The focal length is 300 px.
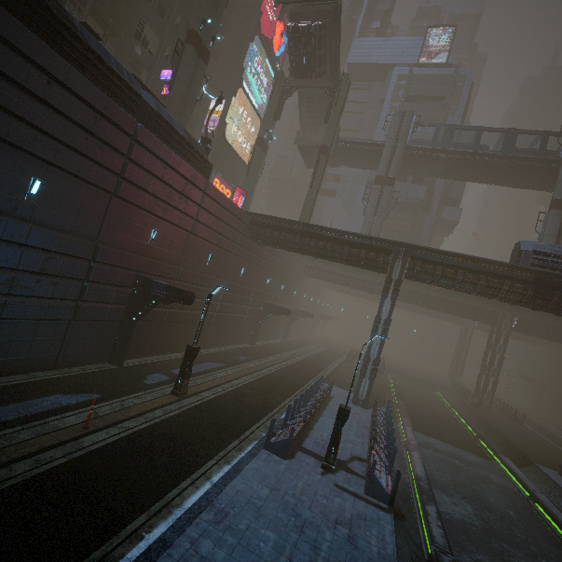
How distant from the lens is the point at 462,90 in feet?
151

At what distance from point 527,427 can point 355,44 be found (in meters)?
65.2

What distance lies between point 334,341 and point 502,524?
50143 millimetres

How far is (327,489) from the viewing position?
10.5 meters

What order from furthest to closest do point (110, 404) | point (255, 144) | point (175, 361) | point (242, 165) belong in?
point (242, 165), point (255, 144), point (175, 361), point (110, 404)

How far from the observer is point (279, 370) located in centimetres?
2515

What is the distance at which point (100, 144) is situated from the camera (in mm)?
12475

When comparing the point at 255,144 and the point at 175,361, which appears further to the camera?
the point at 255,144

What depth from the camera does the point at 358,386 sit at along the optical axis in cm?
2183

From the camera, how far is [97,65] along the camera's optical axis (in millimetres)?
12101

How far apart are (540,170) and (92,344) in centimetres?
4235

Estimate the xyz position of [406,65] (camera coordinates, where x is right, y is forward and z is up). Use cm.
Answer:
(2117, 5018, 3624)

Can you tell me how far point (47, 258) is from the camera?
38.4ft

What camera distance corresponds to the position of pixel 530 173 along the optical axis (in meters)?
32.1

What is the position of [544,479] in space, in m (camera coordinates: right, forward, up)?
(16.70, 19.09, -12.57)

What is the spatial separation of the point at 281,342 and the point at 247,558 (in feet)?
111

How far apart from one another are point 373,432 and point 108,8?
3325cm

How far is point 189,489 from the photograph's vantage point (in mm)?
8509

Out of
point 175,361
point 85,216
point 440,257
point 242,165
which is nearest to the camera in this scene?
point 85,216

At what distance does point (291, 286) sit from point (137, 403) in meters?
31.1

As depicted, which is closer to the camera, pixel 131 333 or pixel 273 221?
pixel 131 333

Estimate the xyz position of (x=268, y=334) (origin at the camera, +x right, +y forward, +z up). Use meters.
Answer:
(-1.58, 38.87, -6.91)

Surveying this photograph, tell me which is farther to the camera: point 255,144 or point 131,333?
point 255,144
